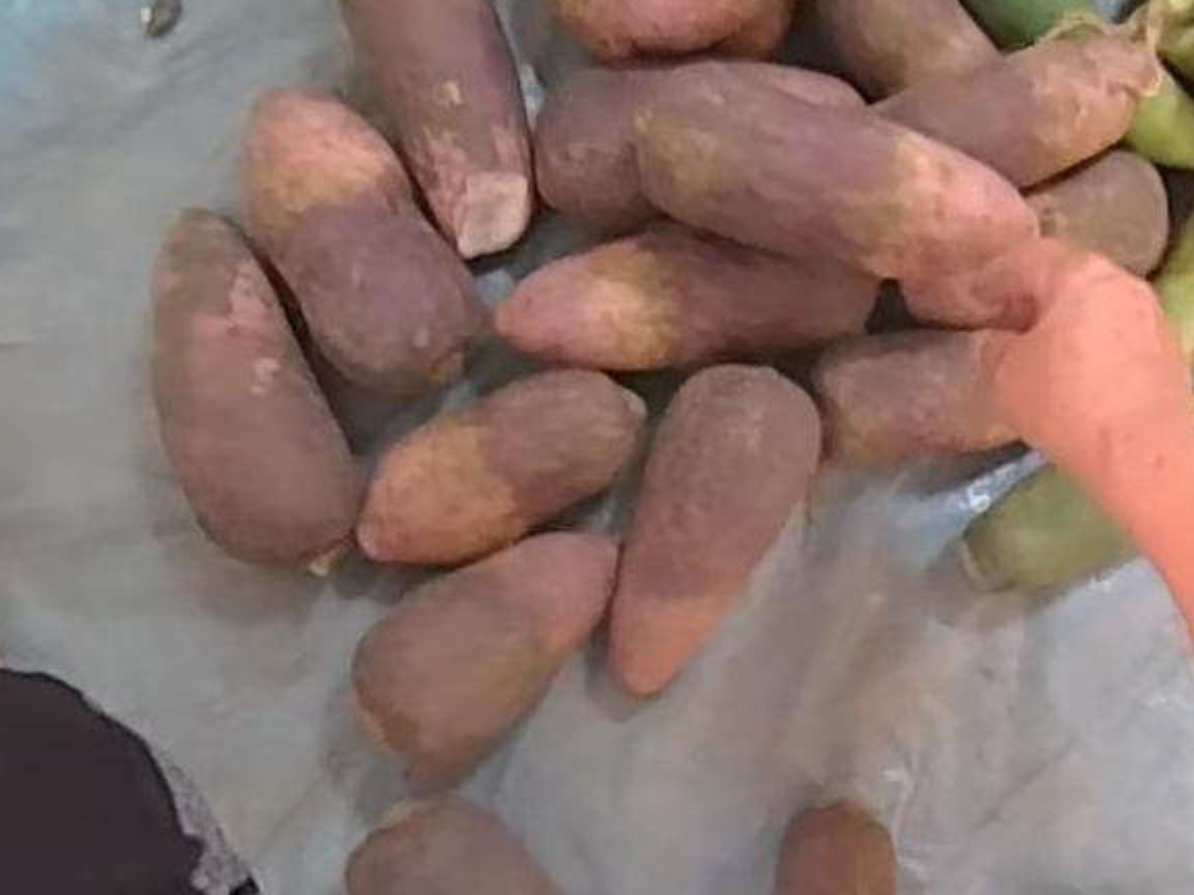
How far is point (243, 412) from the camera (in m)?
0.57
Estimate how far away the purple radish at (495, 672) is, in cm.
60.8
